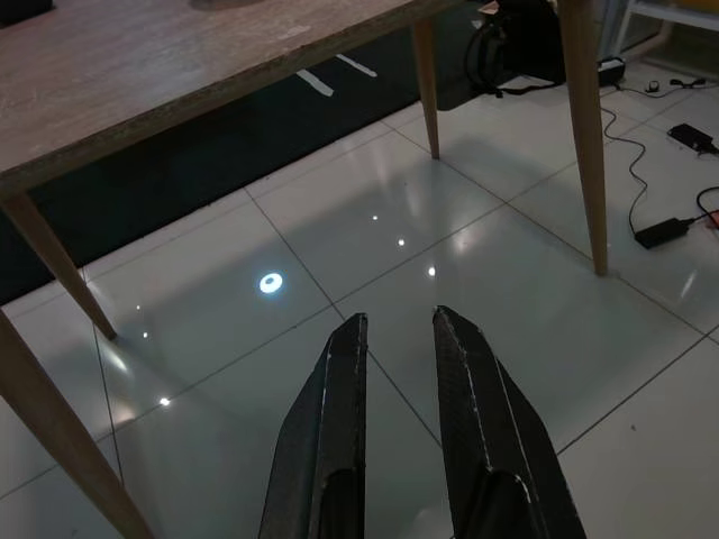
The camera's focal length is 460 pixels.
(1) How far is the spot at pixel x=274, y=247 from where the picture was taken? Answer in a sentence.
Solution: The distance from the camera to the spot at pixel x=274, y=247 is 128 cm.
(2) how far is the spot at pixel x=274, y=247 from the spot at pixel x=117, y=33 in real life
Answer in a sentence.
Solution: The real-world distance between the spot at pixel x=117, y=33 and the spot at pixel x=274, y=247 is approximately 77 cm.
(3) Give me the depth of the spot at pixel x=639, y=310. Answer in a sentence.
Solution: The picture puts the spot at pixel x=639, y=310 at a depth of 98 cm.
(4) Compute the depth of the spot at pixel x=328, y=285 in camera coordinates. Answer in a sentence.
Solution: Along the camera's viewing axis, the spot at pixel x=328, y=285 is 115 cm out.
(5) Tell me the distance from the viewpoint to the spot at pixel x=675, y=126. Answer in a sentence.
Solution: The spot at pixel x=675, y=126 sits 137 cm from the camera.
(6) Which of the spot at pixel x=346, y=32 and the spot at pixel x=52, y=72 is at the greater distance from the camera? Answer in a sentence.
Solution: In this photo, of the spot at pixel x=346, y=32 and the spot at pixel x=52, y=72, the more distant one is the spot at pixel x=52, y=72.
